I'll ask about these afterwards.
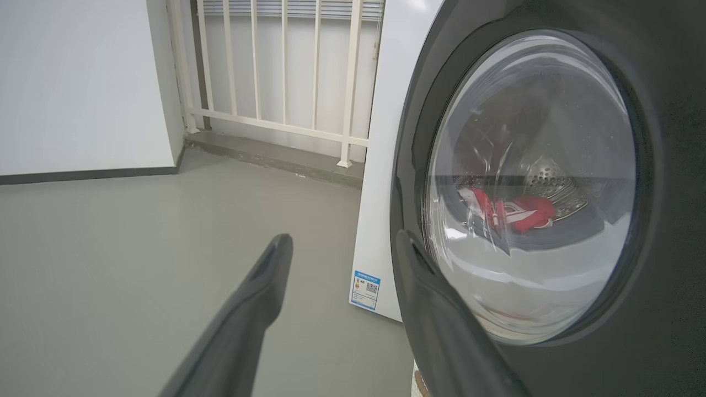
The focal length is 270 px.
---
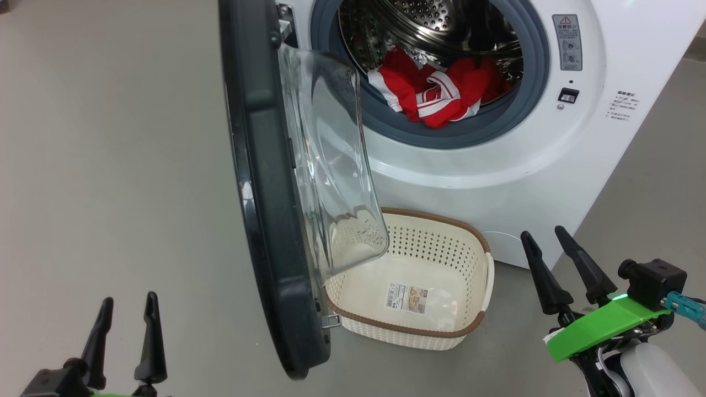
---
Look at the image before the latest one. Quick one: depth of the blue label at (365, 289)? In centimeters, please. Around 59.3 centimetres
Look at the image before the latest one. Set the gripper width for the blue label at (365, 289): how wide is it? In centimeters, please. Around 5.9 centimetres
